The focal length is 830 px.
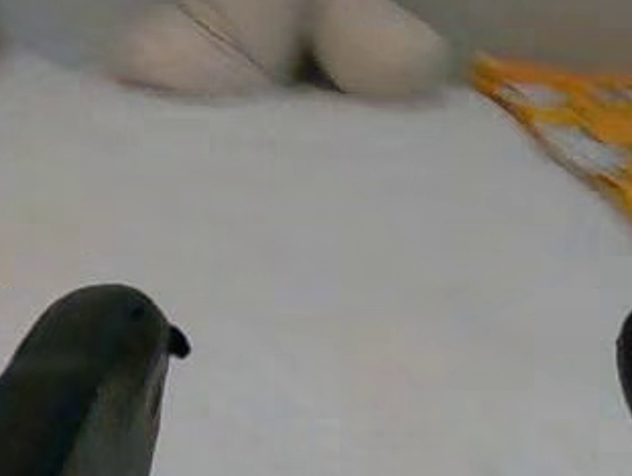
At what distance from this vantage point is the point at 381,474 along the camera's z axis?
16.30 inches

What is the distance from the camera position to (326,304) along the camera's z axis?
583 mm

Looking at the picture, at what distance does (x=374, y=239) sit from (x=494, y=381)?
22.6cm

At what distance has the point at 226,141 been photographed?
3.040ft

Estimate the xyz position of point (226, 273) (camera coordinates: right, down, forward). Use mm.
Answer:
(-66, 27, 619)

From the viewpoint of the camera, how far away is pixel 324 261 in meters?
0.650

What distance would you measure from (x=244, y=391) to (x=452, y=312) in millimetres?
180

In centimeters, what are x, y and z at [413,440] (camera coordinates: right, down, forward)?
(5.2, 10.9, 44.1)

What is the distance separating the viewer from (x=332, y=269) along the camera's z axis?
639mm

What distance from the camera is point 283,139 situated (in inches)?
37.02

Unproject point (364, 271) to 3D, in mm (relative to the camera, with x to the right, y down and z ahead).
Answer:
(37, 27, 639)

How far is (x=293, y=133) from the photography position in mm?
971

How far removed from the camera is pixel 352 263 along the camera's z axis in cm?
65.3

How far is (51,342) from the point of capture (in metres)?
0.084

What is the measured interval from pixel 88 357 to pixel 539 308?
21.78 inches

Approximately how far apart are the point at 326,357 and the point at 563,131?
0.614m
